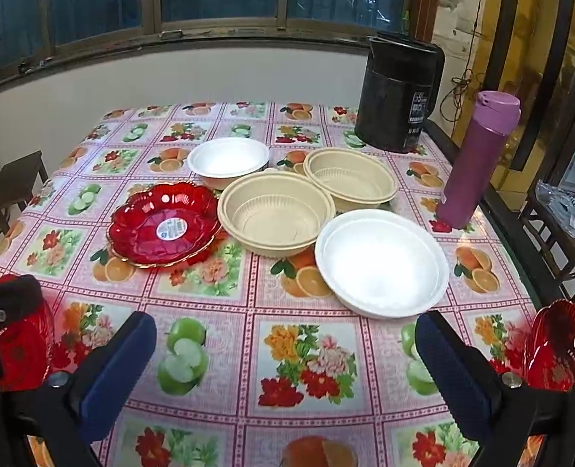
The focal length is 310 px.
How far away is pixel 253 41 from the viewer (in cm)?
114.2

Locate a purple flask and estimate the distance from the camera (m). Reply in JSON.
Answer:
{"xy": [477, 160], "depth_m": 0.361}

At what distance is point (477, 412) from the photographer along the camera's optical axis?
6.2 centimetres

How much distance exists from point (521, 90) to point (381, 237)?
1.535m

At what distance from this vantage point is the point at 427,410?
0.237 m

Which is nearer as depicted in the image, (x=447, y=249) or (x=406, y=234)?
(x=406, y=234)

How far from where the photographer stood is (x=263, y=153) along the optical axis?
479 mm

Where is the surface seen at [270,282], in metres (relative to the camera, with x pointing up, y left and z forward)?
(-0.056, 0.020, 0.349)

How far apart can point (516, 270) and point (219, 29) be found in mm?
1441

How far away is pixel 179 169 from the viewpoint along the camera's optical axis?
50.9 cm

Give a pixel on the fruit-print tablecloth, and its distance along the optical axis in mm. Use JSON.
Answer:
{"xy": [309, 362], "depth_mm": 279}

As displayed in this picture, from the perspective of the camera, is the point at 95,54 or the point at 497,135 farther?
the point at 95,54

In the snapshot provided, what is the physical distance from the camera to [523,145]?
1.184 meters

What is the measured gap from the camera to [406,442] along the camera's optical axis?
0.215 metres

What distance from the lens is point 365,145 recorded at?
61.5cm

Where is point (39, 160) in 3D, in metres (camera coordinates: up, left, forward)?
(0.348, 1.206, 1.100)

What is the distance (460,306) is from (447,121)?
145.0cm

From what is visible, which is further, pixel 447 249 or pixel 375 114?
pixel 375 114

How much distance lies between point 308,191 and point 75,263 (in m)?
0.337
